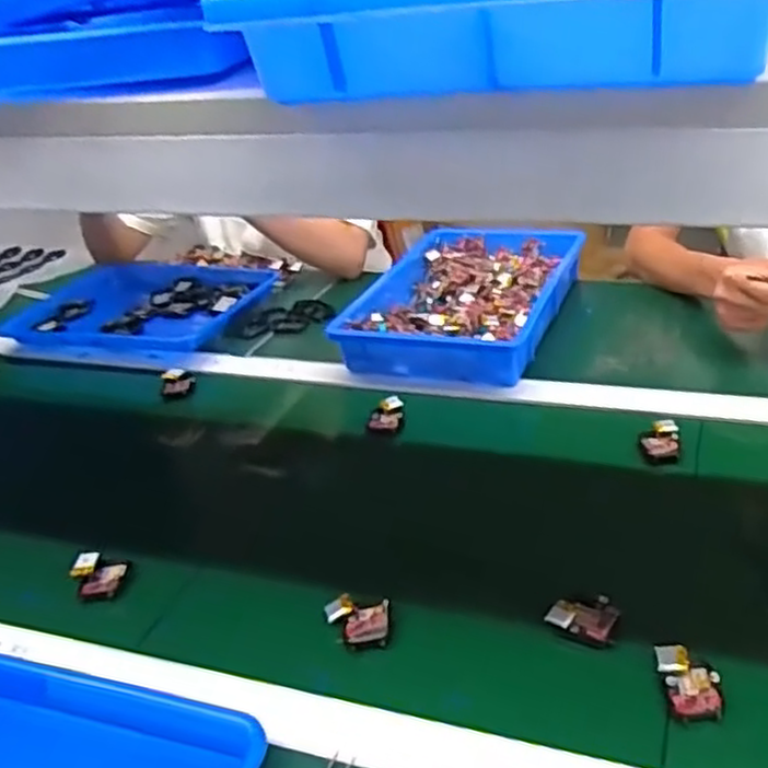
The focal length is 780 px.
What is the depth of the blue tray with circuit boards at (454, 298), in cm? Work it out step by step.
Edge pixels: (332, 320), (549, 328)
Physical size ≈ 30.0 cm
Size in the image = √((549 − 332)² + (328 − 320)²) = 217 px
Distance = focal length × physical size / size in the image = 780 × 30.0 / 217 = 107.8 cm
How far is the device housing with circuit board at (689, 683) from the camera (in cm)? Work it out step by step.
Edge pixels: (683, 645), (683, 722)
Physical size ≈ 5.3 cm
Size in the image = 722 − 645 = 77 px
Distance = focal length × physical size / size in the image = 780 × 5.3 / 77 = 53.7 cm
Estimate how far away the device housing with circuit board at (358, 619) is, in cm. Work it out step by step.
Edge pixels: (325, 619), (392, 619)
Physical size ≈ 5.3 cm
Size in the image = 392 − 325 = 67 px
Distance = focal length × physical size / size in the image = 780 × 5.3 / 67 = 61.7 cm
